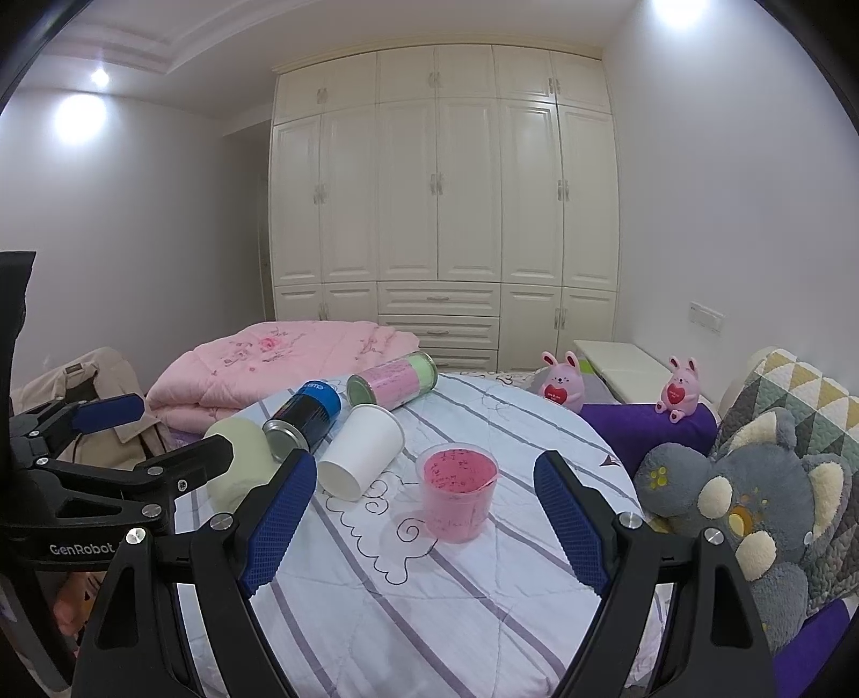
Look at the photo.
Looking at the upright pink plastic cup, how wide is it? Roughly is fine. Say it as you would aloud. Six centimetres
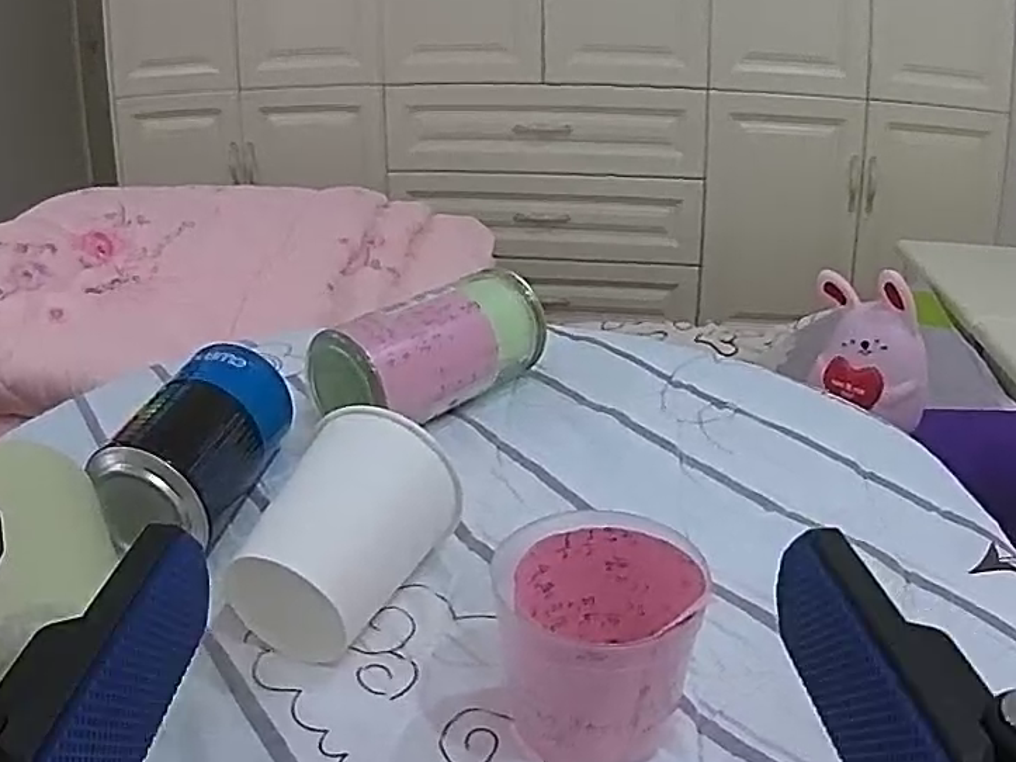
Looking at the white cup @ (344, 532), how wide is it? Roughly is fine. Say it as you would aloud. Six centimetres
